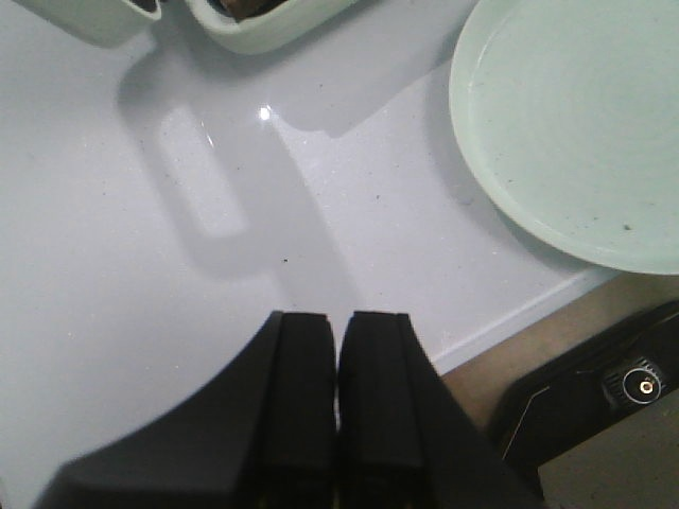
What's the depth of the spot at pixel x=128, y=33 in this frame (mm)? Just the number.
224
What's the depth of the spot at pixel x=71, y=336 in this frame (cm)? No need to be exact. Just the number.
31
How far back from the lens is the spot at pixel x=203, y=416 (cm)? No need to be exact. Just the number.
8
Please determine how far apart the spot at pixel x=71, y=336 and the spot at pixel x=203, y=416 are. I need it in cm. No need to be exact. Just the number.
27
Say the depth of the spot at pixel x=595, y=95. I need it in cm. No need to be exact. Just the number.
27
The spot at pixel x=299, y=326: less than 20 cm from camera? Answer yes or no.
yes
